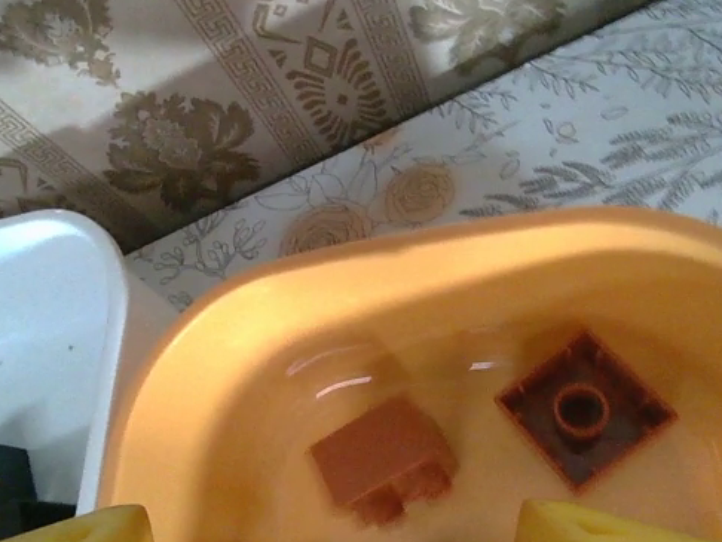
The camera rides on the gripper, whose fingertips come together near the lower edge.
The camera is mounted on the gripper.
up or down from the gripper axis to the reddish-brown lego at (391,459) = down
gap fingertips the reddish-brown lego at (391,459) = 6 centimeters
